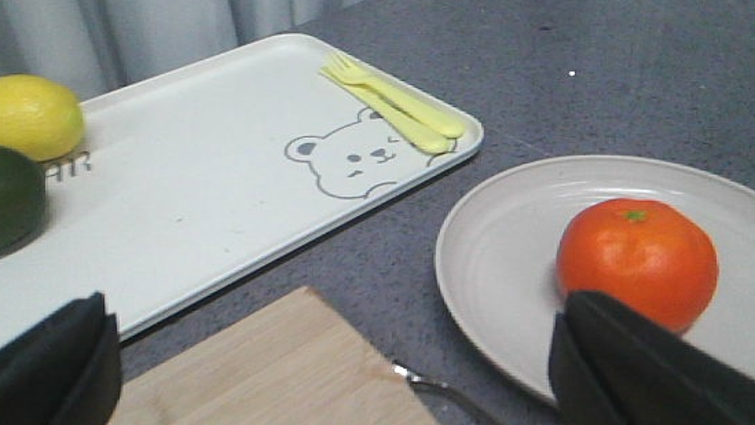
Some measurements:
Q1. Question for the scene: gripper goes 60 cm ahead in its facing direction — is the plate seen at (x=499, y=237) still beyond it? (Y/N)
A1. N

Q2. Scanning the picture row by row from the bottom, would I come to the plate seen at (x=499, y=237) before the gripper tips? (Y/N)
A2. N

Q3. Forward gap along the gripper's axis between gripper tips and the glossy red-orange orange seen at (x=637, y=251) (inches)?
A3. Approx. 7.3 in

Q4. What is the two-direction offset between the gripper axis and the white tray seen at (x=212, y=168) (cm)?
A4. Left 8.1 cm, down 8.8 cm

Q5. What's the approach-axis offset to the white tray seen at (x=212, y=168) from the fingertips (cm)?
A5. Approx. 36.0 cm

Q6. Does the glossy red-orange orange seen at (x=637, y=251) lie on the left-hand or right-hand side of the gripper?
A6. Right

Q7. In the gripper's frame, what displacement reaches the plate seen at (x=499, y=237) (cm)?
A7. Right 10.2 cm, down 9.9 cm, forward 26.6 cm

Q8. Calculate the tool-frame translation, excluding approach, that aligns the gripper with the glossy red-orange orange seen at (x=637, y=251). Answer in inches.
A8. Right 5.6 in, down 2.7 in

